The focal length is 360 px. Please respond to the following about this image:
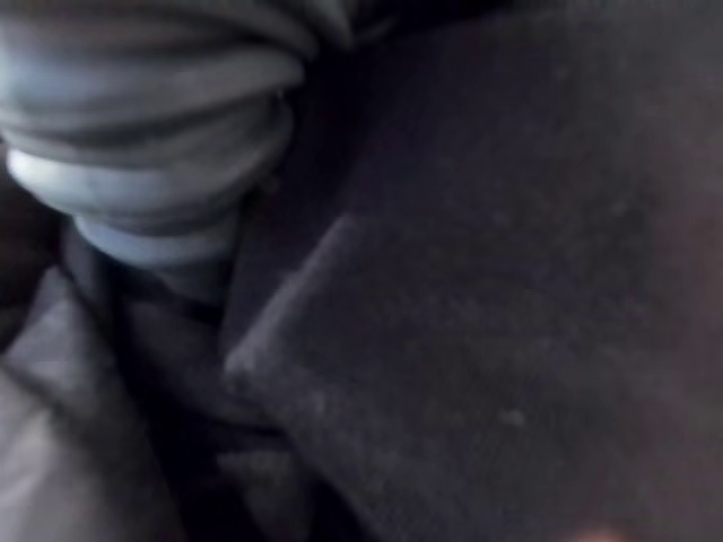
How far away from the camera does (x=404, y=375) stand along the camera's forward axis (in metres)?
0.060

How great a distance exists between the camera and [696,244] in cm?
8.2

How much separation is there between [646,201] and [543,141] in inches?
1.77

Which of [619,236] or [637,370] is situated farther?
[619,236]

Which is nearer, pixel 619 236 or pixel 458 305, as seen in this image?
pixel 458 305

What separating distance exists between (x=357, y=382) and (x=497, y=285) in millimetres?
32

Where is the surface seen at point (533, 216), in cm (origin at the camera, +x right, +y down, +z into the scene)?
(4.1, -1.6, 7.8)

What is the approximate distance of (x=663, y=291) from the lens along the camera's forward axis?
0.073 m

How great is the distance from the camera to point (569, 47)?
81mm

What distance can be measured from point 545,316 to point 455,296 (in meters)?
0.017

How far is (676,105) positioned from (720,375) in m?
0.066

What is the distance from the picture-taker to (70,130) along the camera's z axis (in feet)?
0.188

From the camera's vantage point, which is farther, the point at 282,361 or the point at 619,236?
the point at 619,236

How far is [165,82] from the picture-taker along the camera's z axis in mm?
58

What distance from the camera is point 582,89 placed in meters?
0.077

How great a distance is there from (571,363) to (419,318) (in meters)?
0.025

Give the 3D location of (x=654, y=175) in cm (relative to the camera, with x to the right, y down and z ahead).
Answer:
(8.7, -3.1, 10.0)

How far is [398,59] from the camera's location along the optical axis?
73mm

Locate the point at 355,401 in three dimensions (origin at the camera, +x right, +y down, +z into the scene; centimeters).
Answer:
(0.2, 1.9, 6.0)

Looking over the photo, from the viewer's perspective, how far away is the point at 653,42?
0.081 meters

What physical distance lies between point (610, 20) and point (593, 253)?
0.193 ft
